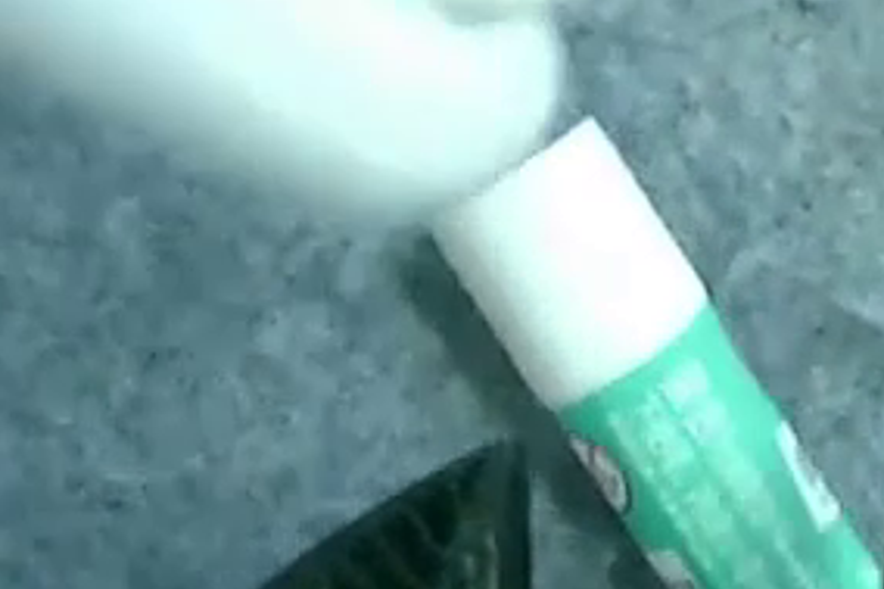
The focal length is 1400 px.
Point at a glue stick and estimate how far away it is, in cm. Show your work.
Position in the image: (564, 253)
Endpoints: (652, 559), (804, 460)
Size in the image = sqrt((804 - 652)^2 + (559 - 460)^2) = 181 px
Real size ≈ 1.8 cm
Distance = focal length * real size / size in the image = 1400 * 1.8 / 181 = 13.9 cm
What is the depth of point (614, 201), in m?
0.135
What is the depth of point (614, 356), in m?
0.134
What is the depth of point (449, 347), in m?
0.150
